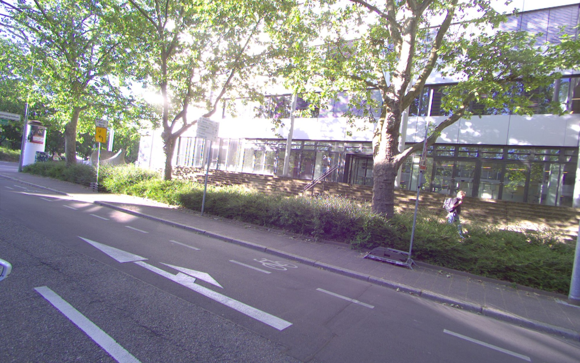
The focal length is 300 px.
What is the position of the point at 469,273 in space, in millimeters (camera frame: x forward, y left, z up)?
(6906, -4122, -1868)

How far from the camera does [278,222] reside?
979 centimetres

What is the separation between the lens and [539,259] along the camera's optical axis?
6635mm

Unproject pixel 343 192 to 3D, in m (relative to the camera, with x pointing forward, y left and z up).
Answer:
(16.89, -2.94, -0.16)

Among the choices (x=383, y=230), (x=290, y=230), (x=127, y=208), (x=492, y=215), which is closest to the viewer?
(x=383, y=230)

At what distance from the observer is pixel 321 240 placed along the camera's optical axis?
29.0ft

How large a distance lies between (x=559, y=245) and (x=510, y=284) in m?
1.99

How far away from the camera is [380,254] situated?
287 inches

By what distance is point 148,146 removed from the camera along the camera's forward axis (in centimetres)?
3576

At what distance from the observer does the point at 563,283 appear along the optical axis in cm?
611

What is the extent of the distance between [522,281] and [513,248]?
1157 millimetres

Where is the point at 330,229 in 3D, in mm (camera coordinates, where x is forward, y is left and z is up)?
(8990, -1196, -1155)

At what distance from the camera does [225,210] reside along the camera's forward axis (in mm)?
11033

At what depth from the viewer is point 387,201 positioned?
28.2ft

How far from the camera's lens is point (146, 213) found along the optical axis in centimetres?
1067

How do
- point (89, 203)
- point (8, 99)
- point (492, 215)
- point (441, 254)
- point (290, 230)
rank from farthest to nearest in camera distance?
point (8, 99)
point (492, 215)
point (89, 203)
point (290, 230)
point (441, 254)

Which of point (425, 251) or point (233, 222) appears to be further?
point (233, 222)

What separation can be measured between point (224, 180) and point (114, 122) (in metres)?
12.2

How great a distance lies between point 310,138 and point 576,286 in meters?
19.5

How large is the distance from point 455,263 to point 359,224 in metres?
2.45

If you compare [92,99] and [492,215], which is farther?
[92,99]

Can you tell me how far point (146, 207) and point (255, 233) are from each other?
534 centimetres

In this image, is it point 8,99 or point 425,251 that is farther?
point 8,99
